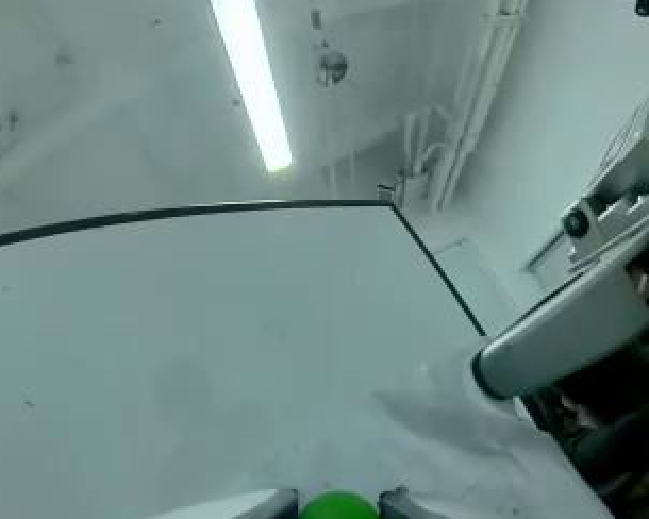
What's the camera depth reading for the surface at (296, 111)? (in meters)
Looks like 2.72m.
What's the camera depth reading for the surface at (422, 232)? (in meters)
Looks like 3.50m.
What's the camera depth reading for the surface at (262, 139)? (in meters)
Looks like 1.99m.
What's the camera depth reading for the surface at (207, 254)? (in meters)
Looks like 0.50m.
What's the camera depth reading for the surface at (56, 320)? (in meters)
Looks like 0.34m.
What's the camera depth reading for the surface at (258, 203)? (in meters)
Looks like 0.62m.
